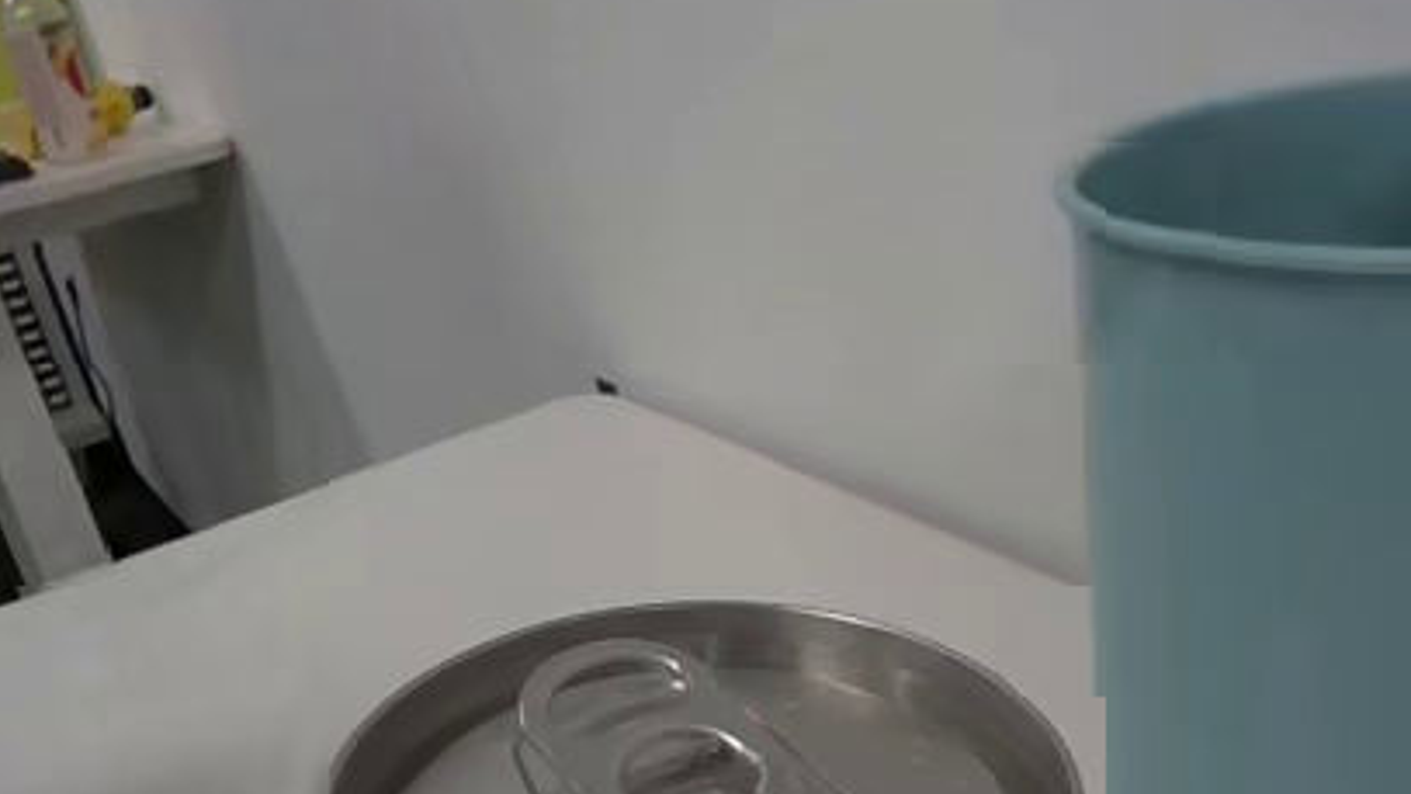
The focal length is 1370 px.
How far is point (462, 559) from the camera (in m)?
0.70
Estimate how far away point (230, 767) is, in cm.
56.1
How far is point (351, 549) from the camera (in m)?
0.74
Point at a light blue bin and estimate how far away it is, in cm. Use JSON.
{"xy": [1322, 490], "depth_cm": 25.0}
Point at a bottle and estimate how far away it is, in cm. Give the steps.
Pixel: (39, 36)
Endpoints: (10, 65), (76, 43)
Apparent size = √((76 - 10)² + (65 - 43)²) = 70 px
Actual size ≈ 6.9 cm
Distance from the camera = focal length · actual size / apparent size = 1370 · 6.9 / 70 = 135.0 cm
